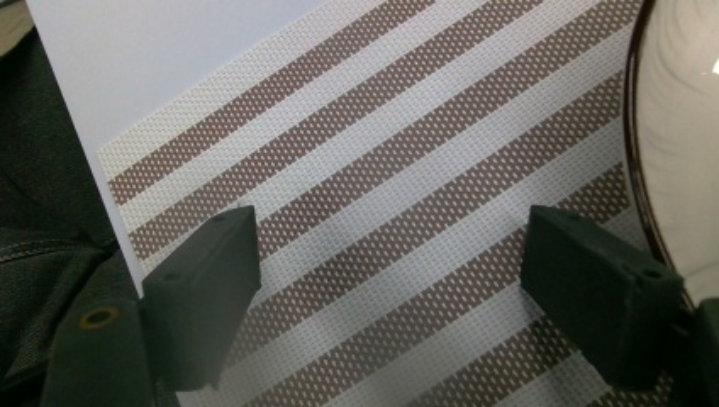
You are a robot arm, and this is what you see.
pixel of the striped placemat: (382, 170)
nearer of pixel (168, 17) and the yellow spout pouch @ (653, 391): not in view
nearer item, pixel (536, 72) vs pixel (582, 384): pixel (582, 384)
